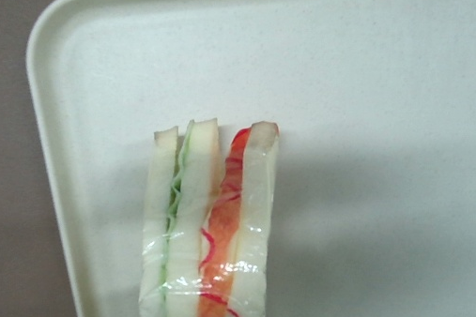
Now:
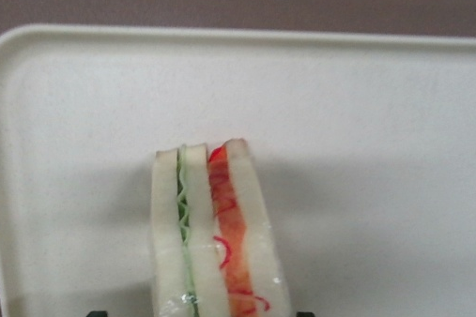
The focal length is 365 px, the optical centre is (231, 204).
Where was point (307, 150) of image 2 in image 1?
[365, 95]
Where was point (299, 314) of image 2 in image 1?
on the gripper
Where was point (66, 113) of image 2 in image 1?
[117, 78]
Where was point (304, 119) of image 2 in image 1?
[361, 62]
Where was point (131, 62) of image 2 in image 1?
[177, 19]
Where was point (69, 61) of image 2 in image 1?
[115, 25]
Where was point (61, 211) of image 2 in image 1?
[119, 179]
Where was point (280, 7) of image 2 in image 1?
out of view
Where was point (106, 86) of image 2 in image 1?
[154, 47]
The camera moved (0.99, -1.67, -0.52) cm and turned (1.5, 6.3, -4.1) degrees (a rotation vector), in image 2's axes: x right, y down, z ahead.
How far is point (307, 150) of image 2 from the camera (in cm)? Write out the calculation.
In image 1: (365, 95)
Lens distortion: small
Corrected for the turn = (365, 95) rotated by (-1.5, -6.3, 4.1) degrees = (327, 117)
Shift in y = 117 - 150 = -33 px
Pixels from centre = 117 - 204 = -87 px
Depth = (focal length × move down - pixels from centre × move ahead) / shift = (365 × (-1.67) - (-87) × (-0.52)) / (-33) = (-609.55 - 45.24) / (-33) = -654.79 / (-33) = 19.8 cm
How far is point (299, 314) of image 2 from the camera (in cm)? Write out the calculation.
In image 1: it moves with the camera, so can't triangulate
Estimated depth ≈ 14.4 cm
